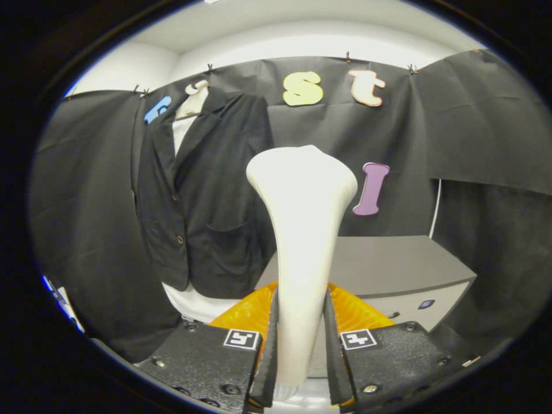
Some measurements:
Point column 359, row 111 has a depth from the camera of 51.3 cm.
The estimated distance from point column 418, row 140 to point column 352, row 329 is 73.7 cm.
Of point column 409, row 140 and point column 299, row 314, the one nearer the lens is point column 299, row 314.
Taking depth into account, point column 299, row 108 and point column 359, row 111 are 20.7 cm apart.
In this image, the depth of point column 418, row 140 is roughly 49.0 cm.
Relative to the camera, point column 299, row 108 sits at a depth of 55.1 cm.
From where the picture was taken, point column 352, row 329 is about 6.6 cm away.
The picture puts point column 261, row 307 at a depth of 9.7 cm.
